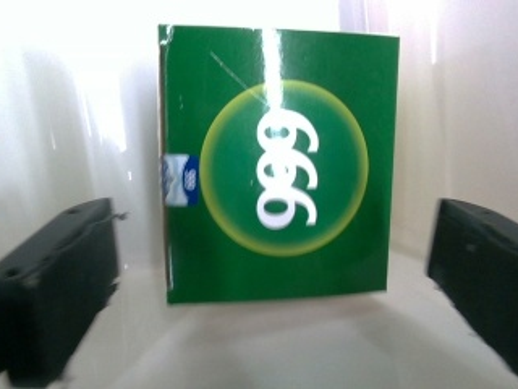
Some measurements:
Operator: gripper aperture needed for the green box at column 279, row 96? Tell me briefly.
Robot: 8 centimetres or so.
